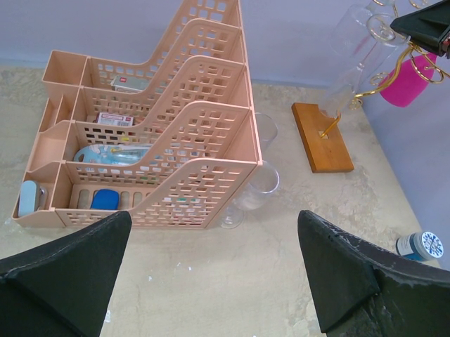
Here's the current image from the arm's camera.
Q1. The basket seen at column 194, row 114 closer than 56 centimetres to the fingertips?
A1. Yep.

